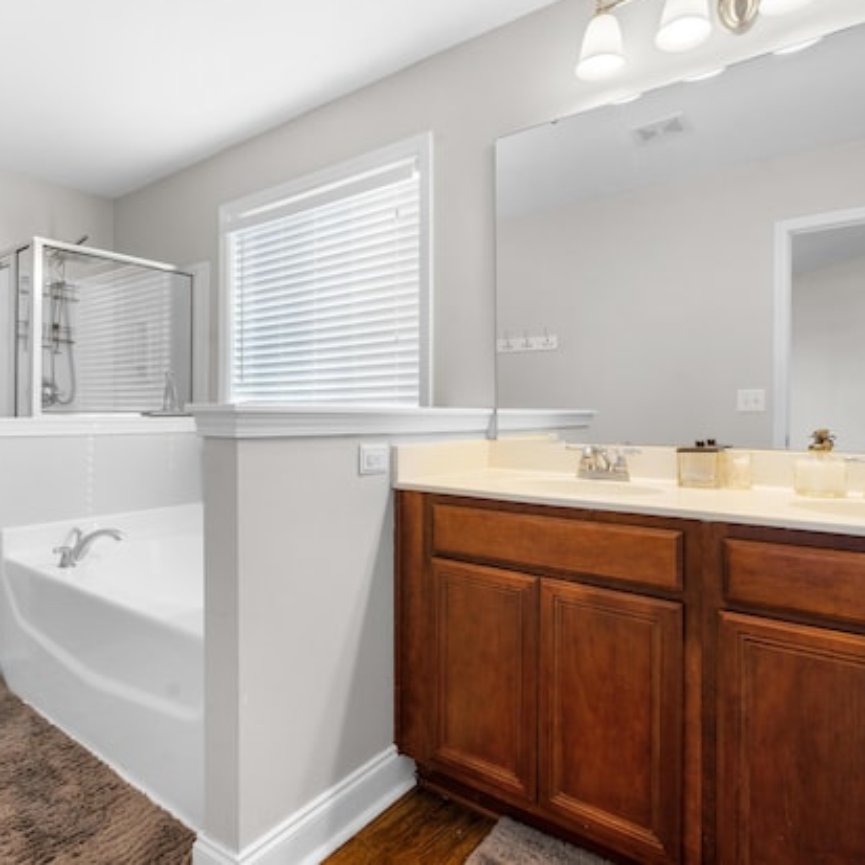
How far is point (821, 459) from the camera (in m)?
1.613
